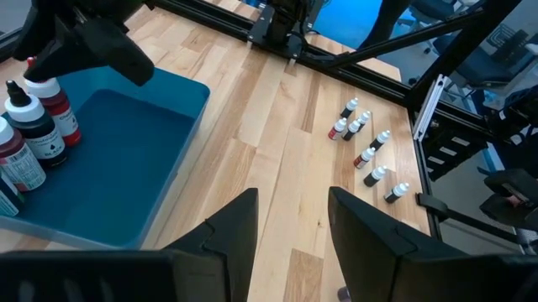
(1) Quick one: fingertip distance to the bottle at (30,118) in inches?
Solution: About 11.9 inches.
